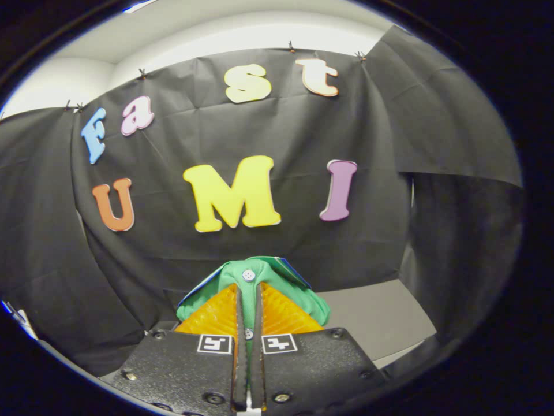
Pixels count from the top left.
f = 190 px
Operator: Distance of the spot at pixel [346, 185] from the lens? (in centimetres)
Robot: 72.5 centimetres
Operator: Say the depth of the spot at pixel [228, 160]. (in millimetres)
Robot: 665 millimetres
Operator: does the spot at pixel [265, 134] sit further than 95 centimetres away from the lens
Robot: No
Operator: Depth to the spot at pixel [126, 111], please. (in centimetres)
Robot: 54.3 centimetres
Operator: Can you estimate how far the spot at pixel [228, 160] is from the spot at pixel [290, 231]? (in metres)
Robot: 0.402 metres
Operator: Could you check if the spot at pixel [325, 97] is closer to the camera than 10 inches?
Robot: No
